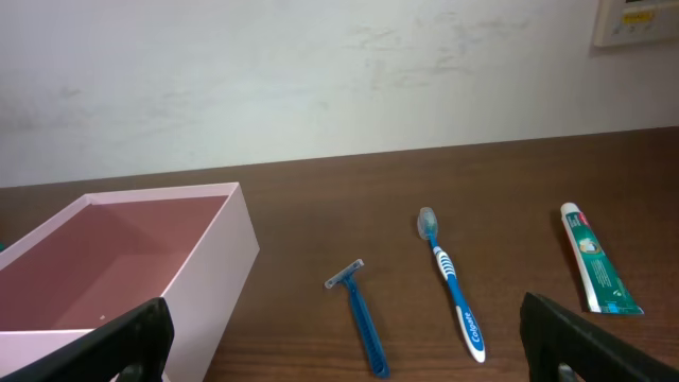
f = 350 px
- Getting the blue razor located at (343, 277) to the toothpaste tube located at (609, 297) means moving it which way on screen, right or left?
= right
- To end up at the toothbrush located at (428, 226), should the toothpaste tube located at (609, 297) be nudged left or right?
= left
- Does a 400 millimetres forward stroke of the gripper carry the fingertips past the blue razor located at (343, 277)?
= yes
